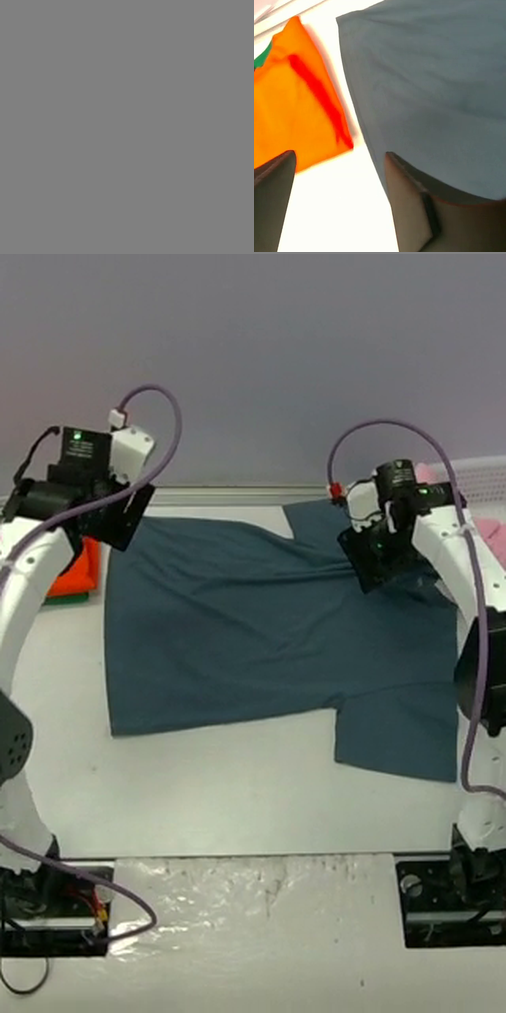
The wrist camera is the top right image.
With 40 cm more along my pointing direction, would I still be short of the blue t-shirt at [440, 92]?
no
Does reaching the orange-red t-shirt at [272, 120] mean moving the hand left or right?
left
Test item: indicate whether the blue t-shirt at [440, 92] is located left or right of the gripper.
right
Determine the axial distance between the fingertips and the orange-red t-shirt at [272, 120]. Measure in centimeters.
14.5
